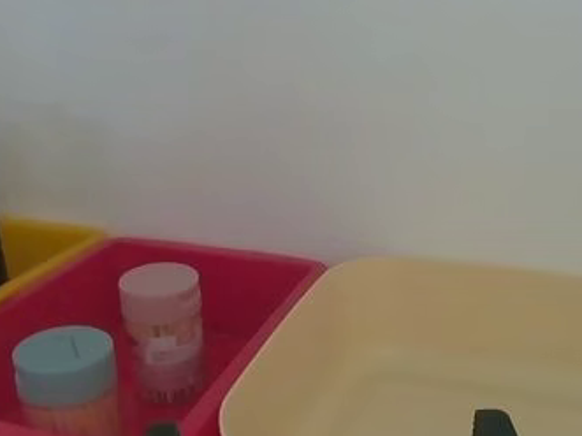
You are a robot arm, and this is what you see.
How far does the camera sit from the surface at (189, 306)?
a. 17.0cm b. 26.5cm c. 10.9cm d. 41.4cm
d. 41.4cm
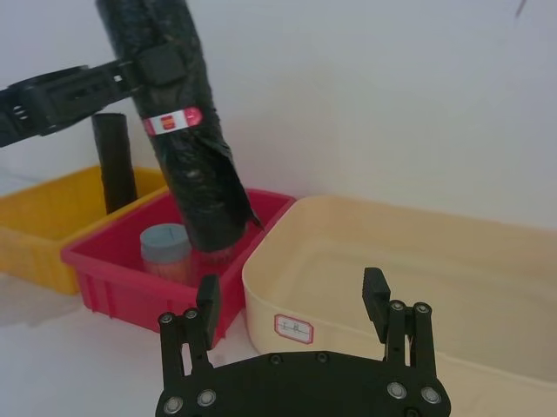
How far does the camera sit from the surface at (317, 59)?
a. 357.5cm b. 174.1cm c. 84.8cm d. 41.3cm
d. 41.3cm
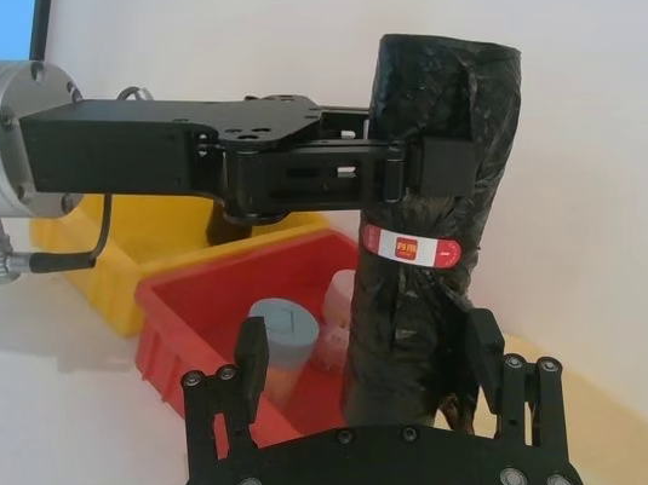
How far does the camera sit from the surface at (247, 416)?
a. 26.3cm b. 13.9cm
b. 13.9cm
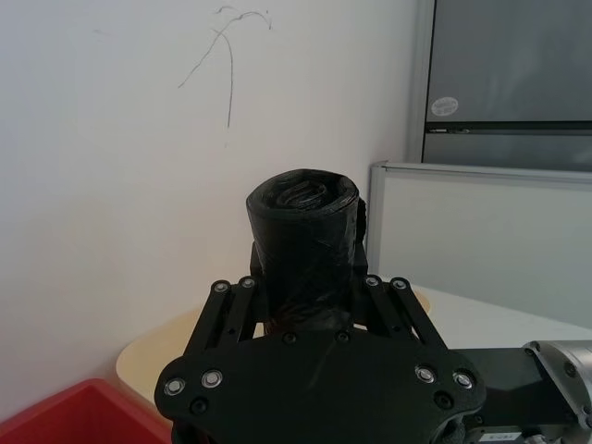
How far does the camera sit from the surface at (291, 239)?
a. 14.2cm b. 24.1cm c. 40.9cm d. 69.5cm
a. 14.2cm
